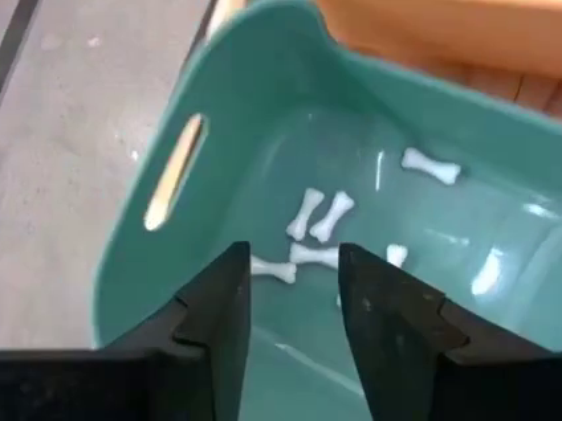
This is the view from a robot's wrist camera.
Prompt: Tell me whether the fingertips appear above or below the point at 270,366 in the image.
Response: above

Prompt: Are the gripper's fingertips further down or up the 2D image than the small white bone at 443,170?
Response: down

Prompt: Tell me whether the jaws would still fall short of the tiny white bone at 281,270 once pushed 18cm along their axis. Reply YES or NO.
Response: NO

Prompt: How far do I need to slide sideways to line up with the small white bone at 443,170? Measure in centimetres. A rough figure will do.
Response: 7cm to the right

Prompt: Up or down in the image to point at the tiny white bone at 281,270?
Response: down

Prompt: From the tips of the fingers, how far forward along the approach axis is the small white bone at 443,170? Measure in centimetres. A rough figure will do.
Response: 9cm

